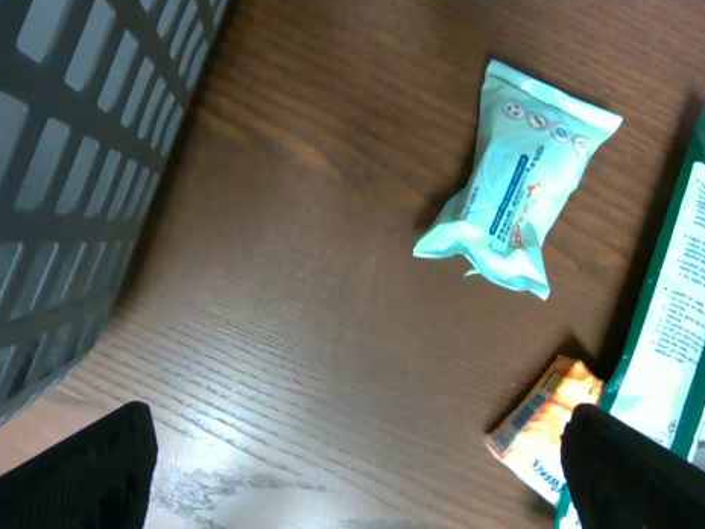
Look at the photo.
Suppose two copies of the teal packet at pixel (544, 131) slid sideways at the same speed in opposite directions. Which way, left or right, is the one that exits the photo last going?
Left.

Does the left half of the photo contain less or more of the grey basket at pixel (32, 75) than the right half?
More.

